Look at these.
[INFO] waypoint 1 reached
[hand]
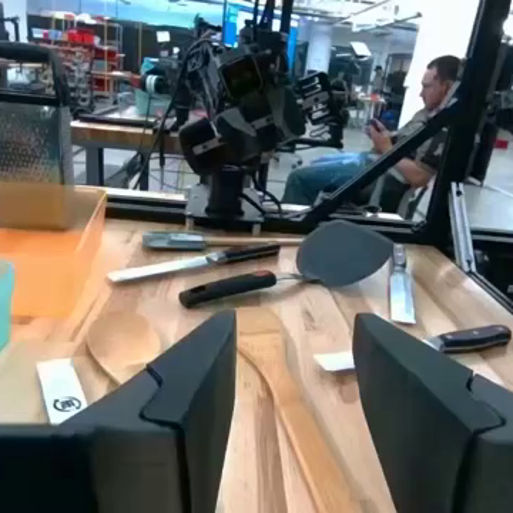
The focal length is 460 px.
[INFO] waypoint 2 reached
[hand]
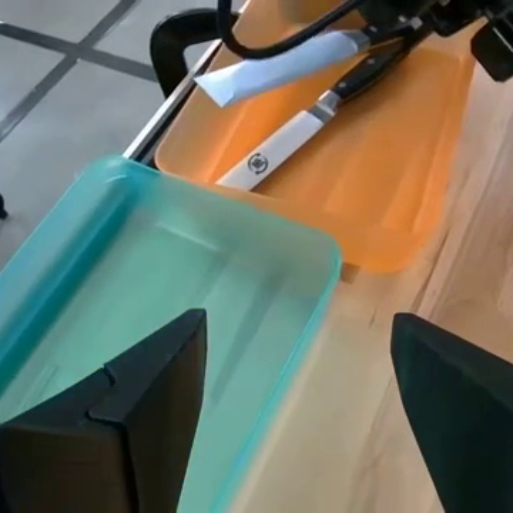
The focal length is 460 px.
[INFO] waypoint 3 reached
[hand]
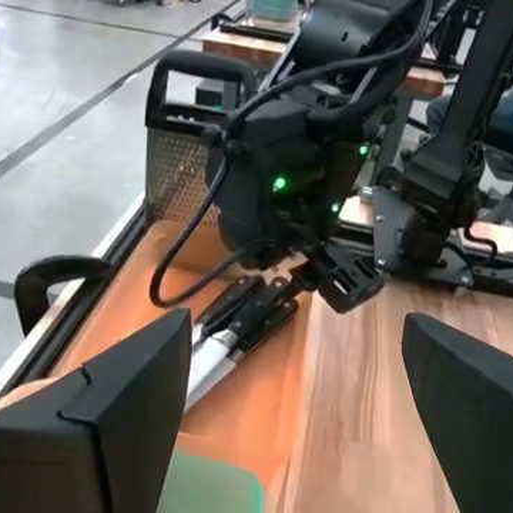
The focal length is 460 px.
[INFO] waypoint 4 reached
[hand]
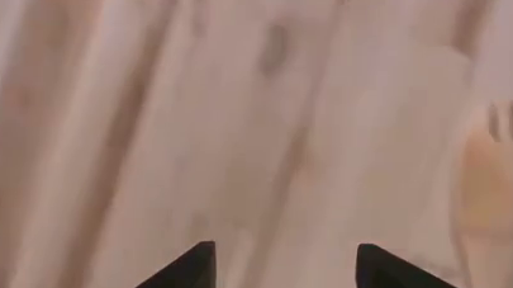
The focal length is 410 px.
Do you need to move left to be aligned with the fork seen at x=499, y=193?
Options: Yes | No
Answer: No
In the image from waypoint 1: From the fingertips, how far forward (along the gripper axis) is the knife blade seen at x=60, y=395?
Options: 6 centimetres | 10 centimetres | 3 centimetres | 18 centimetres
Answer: 18 centimetres
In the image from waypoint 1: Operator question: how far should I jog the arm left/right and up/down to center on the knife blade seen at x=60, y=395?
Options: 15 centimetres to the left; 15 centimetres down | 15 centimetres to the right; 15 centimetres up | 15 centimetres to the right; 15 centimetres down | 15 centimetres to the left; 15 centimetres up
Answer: 15 centimetres to the left; 15 centimetres down
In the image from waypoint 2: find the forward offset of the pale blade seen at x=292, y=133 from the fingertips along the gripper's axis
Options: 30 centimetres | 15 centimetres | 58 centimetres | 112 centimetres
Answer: 30 centimetres
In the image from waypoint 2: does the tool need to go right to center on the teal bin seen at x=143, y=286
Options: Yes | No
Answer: No
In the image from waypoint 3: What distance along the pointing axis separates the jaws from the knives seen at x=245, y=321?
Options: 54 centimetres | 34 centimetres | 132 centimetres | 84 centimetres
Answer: 34 centimetres
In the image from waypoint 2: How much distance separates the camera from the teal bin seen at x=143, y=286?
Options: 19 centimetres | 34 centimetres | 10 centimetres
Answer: 34 centimetres
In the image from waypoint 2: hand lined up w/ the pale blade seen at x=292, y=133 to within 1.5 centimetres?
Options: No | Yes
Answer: No
